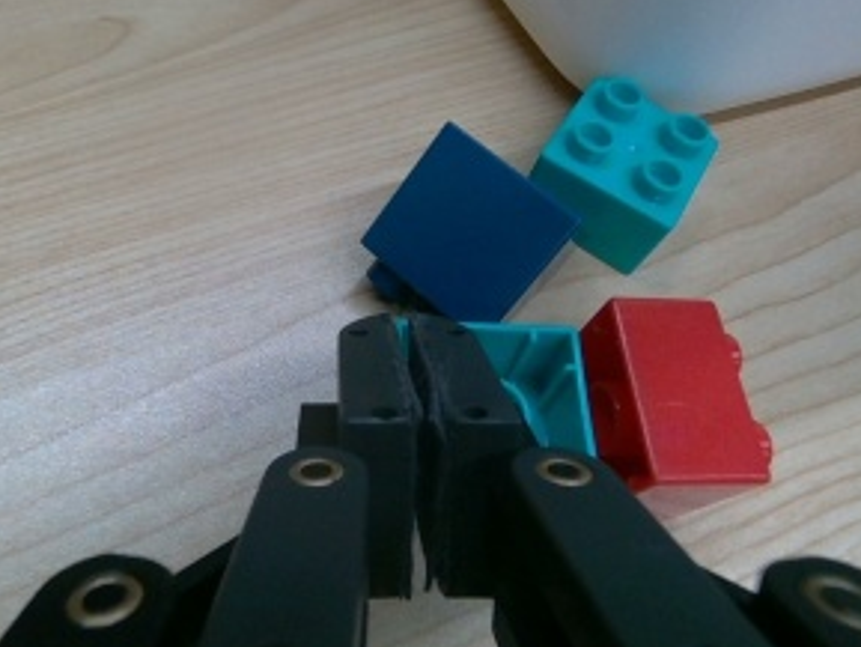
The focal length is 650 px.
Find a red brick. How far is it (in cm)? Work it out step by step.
Position in the image: (671, 404)
Edges: (594, 403), (739, 383)
Apparent size = √((739 − 594)² + (403 − 383)²) = 146 px
Physical size ≈ 2.3 cm
Depth = focal length × physical size ÷ apparent size = 650 × 2.3 ÷ 146 = 10.2 cm
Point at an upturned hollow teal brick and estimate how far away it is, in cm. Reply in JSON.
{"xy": [537, 380], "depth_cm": 10.0}
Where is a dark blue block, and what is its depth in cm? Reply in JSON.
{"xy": [466, 225], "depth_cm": 12.1}
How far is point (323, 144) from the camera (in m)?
0.157
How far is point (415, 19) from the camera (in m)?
0.180
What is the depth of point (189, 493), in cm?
11.7
